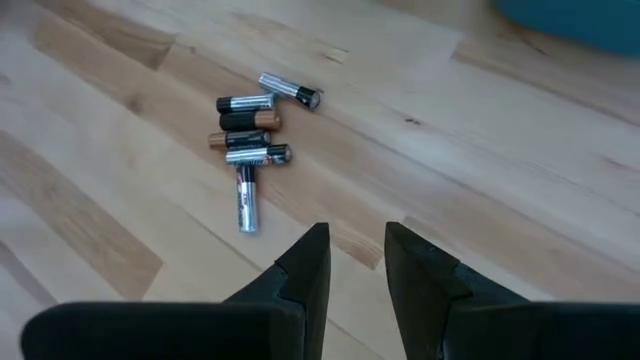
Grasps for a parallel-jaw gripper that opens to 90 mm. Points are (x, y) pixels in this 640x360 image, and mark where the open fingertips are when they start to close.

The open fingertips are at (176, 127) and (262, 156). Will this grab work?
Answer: No

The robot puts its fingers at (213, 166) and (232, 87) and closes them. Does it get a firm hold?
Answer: Yes

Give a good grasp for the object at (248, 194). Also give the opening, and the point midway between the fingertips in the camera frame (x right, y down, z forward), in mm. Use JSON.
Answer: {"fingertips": [[213, 118], [299, 159]], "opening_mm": 87, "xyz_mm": [-56, -36, 255]}

